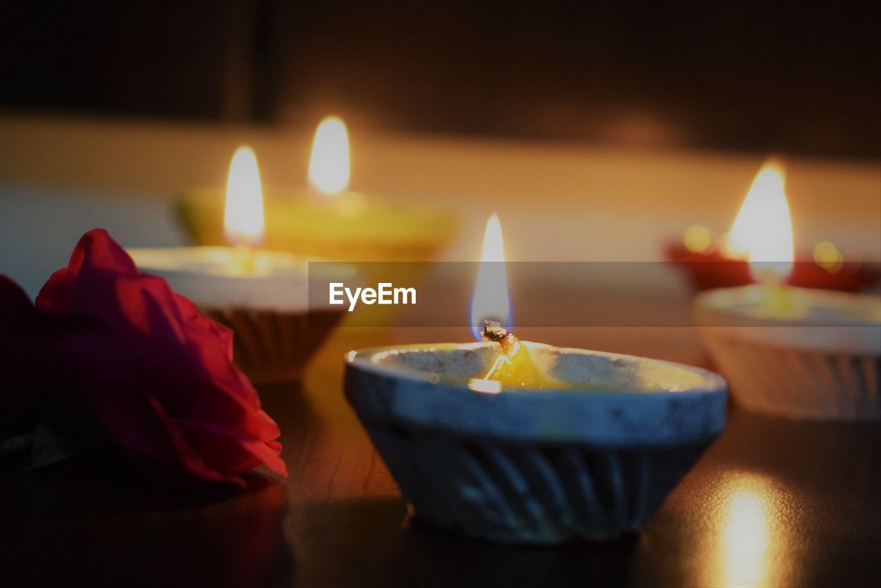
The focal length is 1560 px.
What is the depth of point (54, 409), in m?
0.32
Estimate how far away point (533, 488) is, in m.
0.28
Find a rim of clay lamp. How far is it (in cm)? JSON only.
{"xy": [544, 410], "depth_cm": 27.7}
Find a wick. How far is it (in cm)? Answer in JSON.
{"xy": [502, 340], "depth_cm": 32.6}
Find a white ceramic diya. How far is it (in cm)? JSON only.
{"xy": [533, 437], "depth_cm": 27.8}
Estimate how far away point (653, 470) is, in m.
0.29
